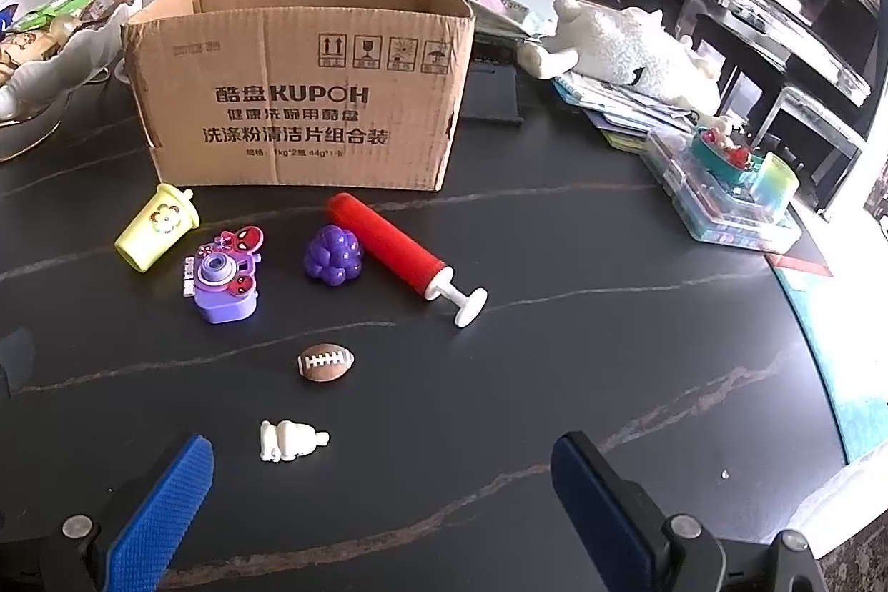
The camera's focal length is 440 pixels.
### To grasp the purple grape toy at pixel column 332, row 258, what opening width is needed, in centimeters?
3.7 cm

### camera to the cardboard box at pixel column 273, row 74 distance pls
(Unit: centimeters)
25.0 cm

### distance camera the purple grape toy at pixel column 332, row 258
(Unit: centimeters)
27.3 cm

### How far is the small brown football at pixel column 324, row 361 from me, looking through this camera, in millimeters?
234 mm

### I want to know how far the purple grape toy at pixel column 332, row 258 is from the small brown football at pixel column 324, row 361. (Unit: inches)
2.8 in

